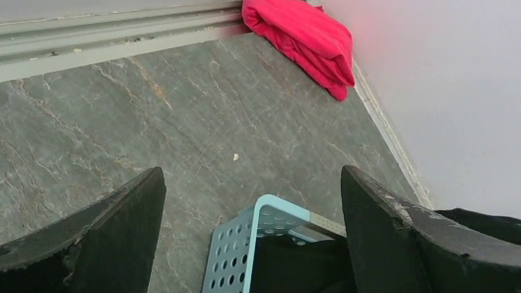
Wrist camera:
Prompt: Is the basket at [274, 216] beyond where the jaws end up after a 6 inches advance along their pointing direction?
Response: No

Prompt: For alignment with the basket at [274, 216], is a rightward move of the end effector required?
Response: Yes

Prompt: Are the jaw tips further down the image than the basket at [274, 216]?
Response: No

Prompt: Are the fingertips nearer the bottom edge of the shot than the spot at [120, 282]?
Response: No

